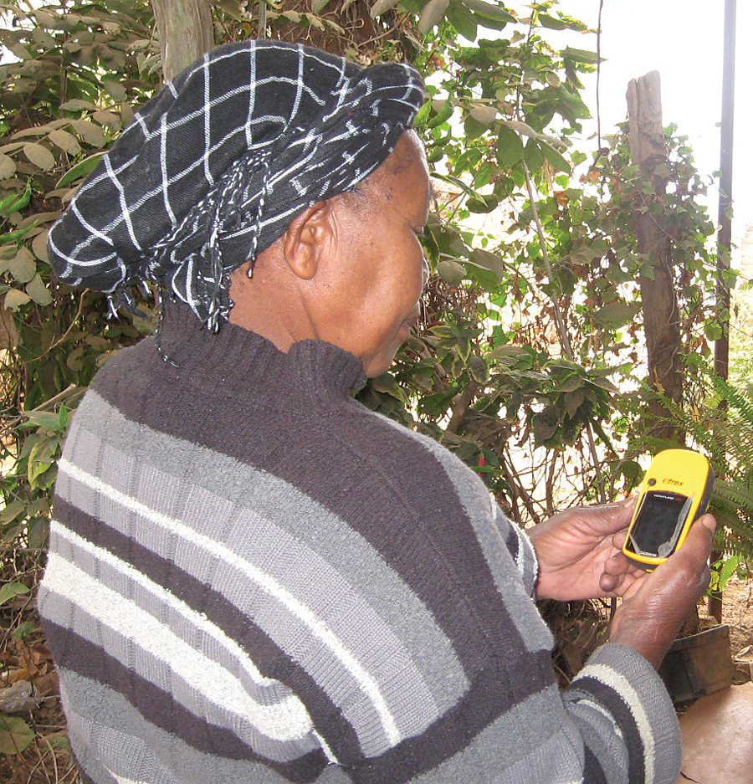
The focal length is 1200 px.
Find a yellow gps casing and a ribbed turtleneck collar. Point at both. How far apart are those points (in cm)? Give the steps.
Yellow gps casing: pixel (668, 505), depth ≈ 115.7 cm
Ribbed turtleneck collar: pixel (250, 356), depth ≈ 91.1 cm
Difference in the image plane ≈ 40.1 cm
Depth difference = 115.7 - 91.1 = 24.6 cm
Straight-line distance = √(difference in the image plane² + depth difference²) = √(40.1² + 24.6²) = 47.0 cm
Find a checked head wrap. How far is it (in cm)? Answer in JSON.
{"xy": [227, 169], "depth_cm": 90.2}
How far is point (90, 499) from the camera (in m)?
0.959
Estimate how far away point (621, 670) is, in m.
0.975
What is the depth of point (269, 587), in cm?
85.2
